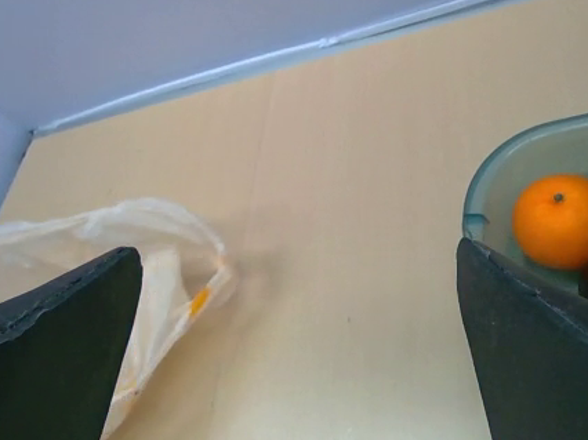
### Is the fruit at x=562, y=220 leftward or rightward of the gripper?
right

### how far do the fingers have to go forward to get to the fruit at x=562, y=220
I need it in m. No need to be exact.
~0.15 m

